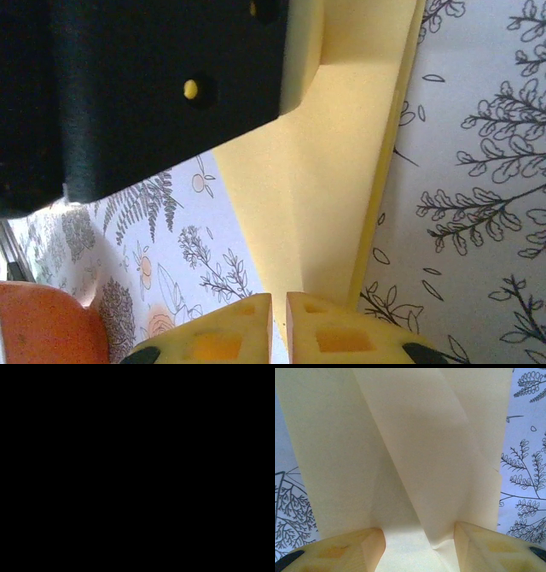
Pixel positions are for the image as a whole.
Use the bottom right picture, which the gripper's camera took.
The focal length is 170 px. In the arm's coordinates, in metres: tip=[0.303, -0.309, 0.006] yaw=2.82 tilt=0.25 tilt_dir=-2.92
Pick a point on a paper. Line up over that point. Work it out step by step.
Paper: pixel (420, 548)
Where the gripper would land: (415, 530)
Offset right in the picture: about 0.003 m
Offset up in the picture: about -0.014 m
Picture right, in the arm's axes = (cos(yaw), sin(yaw)) = (cos(2.82), sin(2.82)) = (-0.949, 0.316)
Picture up, in the arm's axes = (-sin(yaw), cos(yaw)) = (-0.316, -0.949)
Move = offset right * picture right + offset up * picture up = 0.003 * (-0.949, 0.316) + (-0.014) * (-0.316, -0.949) = (0.002, 0.014) m
New position = tip + move = (0.303, -0.309) + (0.002, 0.014) = (0.305, -0.295) m
Length of the move = sqrt(0.002^2 + 0.014^2) = 0.014 m
Lined up before moving (within 0.02 m)? 0.014 < 0.02, so yes
